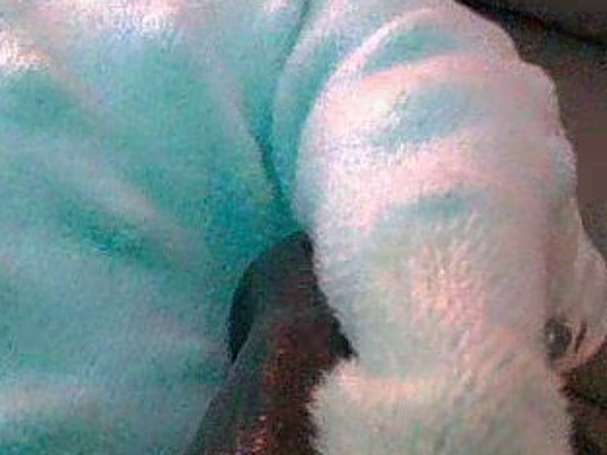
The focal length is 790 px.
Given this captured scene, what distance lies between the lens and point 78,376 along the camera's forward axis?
0.09 metres

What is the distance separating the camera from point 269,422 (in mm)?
61

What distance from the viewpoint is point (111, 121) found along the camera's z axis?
0.10 metres

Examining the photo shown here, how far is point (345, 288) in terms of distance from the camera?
0.216 ft

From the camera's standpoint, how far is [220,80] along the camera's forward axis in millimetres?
105

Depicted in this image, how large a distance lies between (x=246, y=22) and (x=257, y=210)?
2.6 centimetres

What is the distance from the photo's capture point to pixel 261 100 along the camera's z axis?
105mm

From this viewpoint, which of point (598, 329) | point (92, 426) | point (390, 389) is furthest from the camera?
point (598, 329)

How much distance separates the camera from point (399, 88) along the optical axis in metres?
0.08

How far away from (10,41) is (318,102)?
41 millimetres

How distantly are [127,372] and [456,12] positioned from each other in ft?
0.21

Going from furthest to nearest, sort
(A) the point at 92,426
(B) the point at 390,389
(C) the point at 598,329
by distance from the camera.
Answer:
1. (C) the point at 598,329
2. (A) the point at 92,426
3. (B) the point at 390,389

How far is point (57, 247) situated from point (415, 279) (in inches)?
2.00

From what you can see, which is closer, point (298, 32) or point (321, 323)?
point (321, 323)

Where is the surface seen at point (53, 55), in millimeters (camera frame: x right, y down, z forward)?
(-33, -23, 103)

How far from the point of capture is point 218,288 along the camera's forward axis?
3.97 inches

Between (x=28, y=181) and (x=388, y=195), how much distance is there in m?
0.05

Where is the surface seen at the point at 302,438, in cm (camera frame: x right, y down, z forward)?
(0.0, 1.6, 6.1)

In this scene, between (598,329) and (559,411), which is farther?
(598,329)

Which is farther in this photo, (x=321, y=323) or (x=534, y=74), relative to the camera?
(x=534, y=74)

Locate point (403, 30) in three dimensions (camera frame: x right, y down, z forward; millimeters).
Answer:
(12, -24, 96)

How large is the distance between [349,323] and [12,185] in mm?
51

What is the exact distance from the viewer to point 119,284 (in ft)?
0.32
